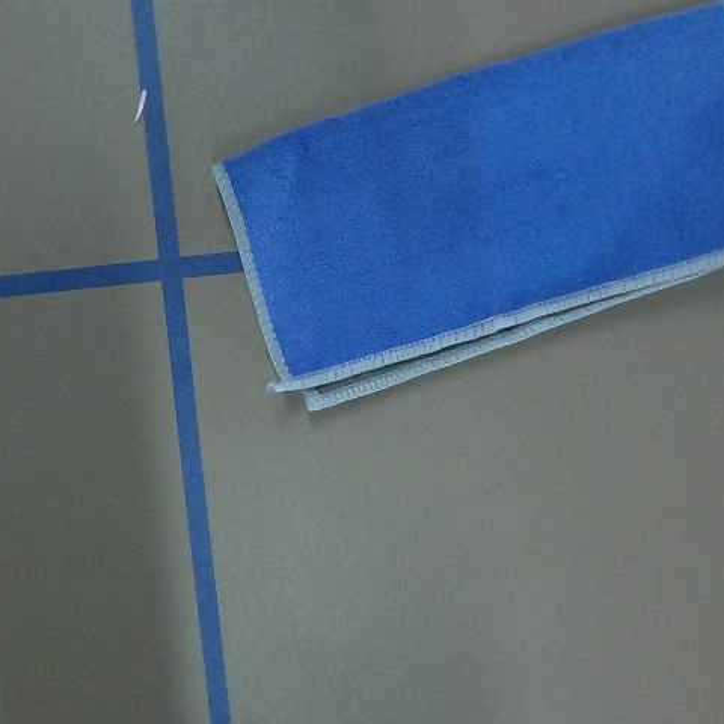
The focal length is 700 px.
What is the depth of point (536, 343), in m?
0.327
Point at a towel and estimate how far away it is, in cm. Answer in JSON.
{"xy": [429, 227], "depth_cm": 31.8}
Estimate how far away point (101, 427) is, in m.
0.331
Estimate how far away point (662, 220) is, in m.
0.315
